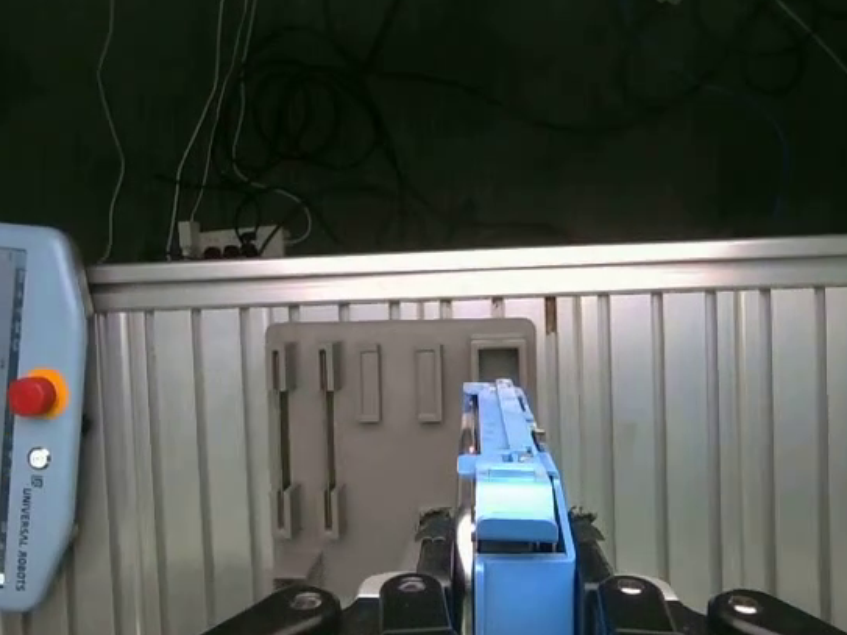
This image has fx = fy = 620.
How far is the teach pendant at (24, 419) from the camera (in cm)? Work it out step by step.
True size ≈ 29.5 cm
Edge pixels: (24, 225), (24, 612)
Size in pixels = 612 − 225 = 387 px
Depth = focal length × true size ÷ size in pixels = 620 × 29.5 ÷ 387 = 47.3 cm
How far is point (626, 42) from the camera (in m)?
1.268
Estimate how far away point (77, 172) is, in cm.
138.1
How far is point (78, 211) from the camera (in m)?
1.382
